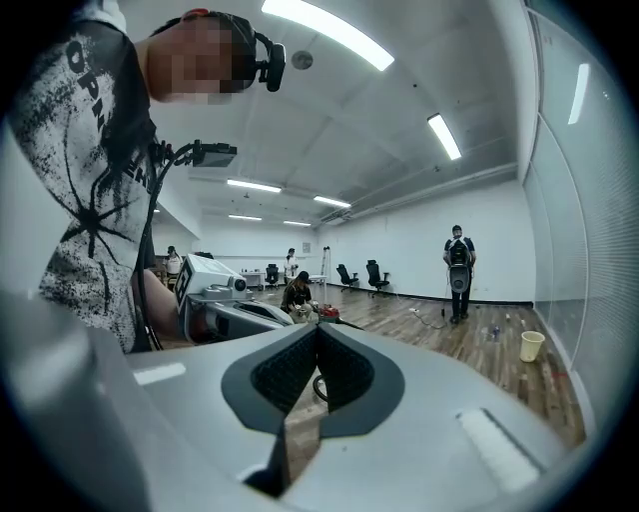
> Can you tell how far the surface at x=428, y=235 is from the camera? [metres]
3.503 metres.
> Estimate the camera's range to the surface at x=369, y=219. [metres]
5.231 metres.
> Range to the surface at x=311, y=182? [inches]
173.9 inches.
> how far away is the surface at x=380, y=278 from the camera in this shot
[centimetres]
479.1 centimetres.
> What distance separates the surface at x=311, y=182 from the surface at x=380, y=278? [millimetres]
3819 millimetres.
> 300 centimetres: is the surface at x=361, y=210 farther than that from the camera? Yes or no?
Yes.
